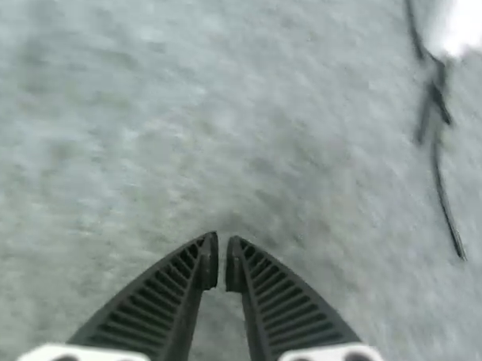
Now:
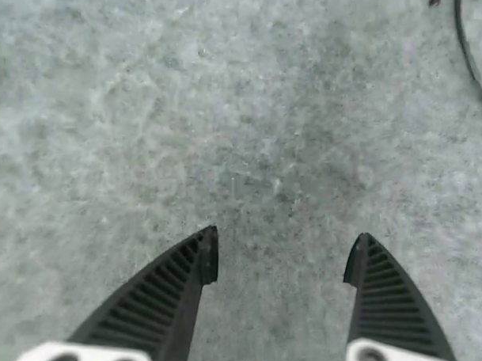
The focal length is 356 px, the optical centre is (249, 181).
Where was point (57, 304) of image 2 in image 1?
[7, 341]
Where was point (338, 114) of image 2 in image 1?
[334, 204]
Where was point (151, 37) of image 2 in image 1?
[185, 92]
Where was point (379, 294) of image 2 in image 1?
on the gripper
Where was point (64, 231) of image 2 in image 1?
[42, 257]
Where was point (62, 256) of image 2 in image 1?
[30, 286]
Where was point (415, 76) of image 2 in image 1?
[398, 188]
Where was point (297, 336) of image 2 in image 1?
out of view
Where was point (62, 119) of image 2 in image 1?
[78, 142]
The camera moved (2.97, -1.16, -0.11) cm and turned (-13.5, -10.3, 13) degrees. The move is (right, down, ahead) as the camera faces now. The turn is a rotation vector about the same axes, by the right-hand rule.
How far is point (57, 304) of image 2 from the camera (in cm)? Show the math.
In image 1: (7, 341)
Lens distortion: small
Corrected for the turn = (7, 341) rotated by (13.5, 10.3, -13) degrees = (131, 274)
Shift in x = 131 − 57 = 74 px
Pixels from centre = 131 − 249 = -118 px
Depth = (focal length × move right − pixels from centre × move ahead) ÷ shift = (356 × 2.97 − (-118) × (-0.11)) ÷ 74 = (1057.32 − 12.98) ÷ 74 = 1044.34 ÷ 74 = 14.1 cm
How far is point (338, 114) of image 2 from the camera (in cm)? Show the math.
In image 1: (334, 204)
Lens distortion: small
Corrected for the turn = (334, 204) rotated by (13.5, 10.3, -13) degrees = (401, 89)
Shift in x = 401 − 338 = 63 px
Pixels from centre = 401 − 249 = 152 px
Depth = (focal length × move right − pixels from centre × move ahead) ÷ shift = (356 × 2.97 − 152 × (-0.11)) ÷ 63 = (1057.32 − (-16.72)) ÷ 63 = 1074.04 ÷ 63 = 17.0 cm
